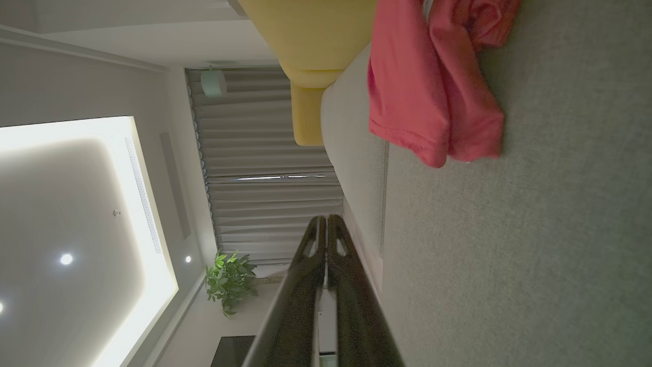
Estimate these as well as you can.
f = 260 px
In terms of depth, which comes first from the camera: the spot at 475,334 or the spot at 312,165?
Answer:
The spot at 475,334, by the look of it.
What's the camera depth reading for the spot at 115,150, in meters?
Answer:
Maybe 2.56m.
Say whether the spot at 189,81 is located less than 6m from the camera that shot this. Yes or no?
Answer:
yes
